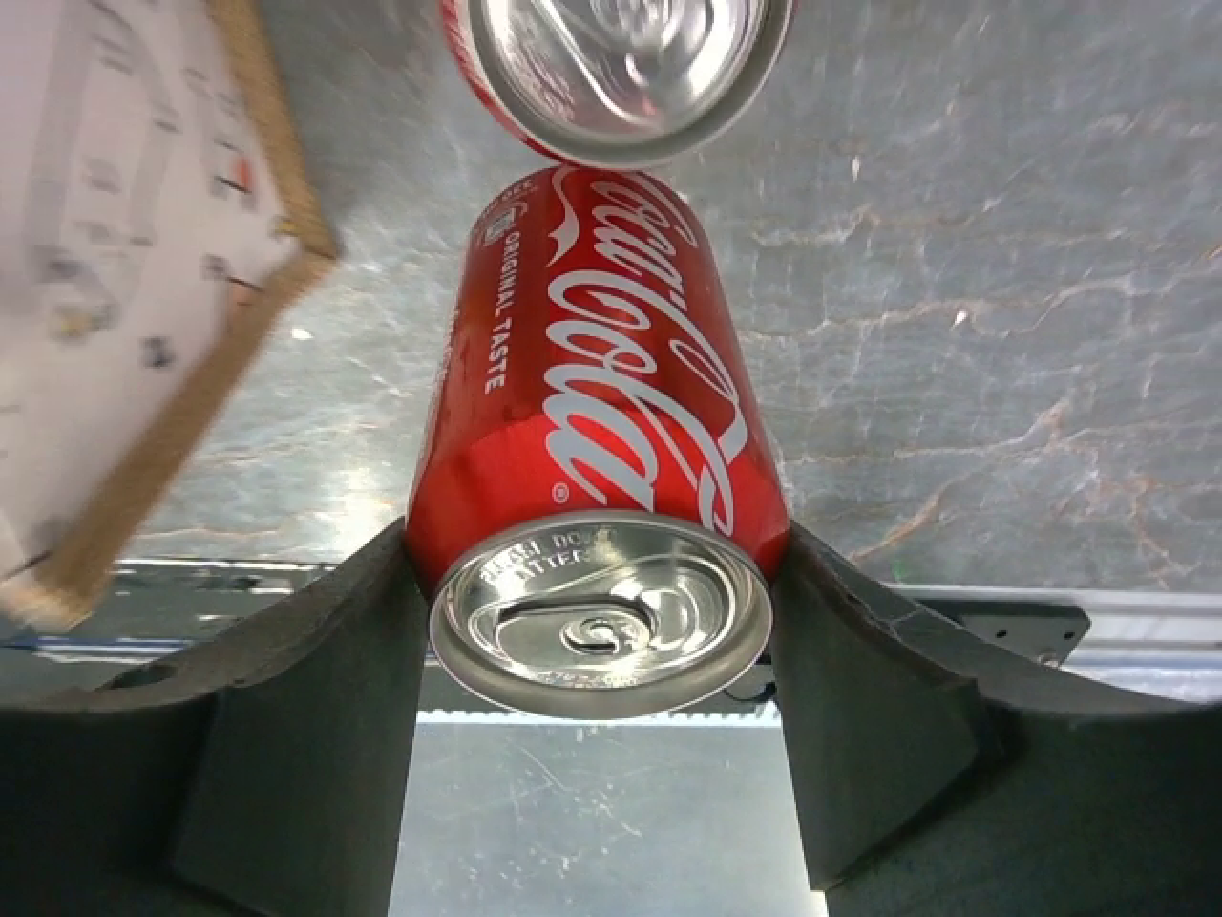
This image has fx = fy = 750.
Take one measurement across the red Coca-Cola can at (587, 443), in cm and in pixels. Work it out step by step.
True size ≈ 5.9 cm
Edge pixels: (432, 415), (776, 478)
Size in the image = √((776 - 432)² + (478 - 415)²) = 350 px
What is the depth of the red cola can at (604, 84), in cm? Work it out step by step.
True size ≈ 5.1 cm
Edge pixels: (470, 84), (762, 84)
Size in the image = 762 - 470 = 292 px
Distance from the camera = focal length · true size / size in the image = 750 · 5.1 / 292 = 13.1 cm
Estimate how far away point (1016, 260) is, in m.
0.277
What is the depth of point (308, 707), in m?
0.081
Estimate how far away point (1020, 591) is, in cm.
39.7
